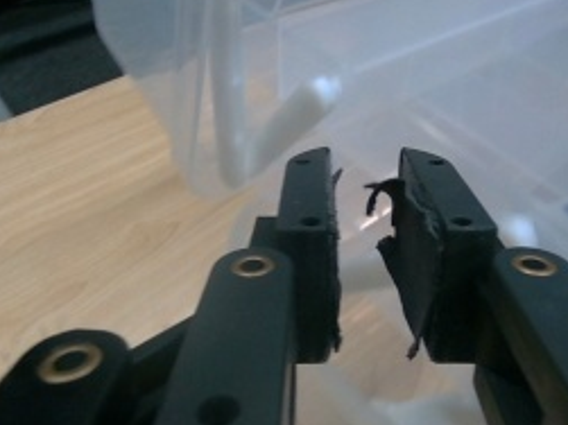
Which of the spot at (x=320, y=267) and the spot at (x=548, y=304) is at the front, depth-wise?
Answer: The spot at (x=548, y=304).
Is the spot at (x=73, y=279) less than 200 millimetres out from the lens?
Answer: No.
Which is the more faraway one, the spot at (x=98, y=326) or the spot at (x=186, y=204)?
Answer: The spot at (x=186, y=204).
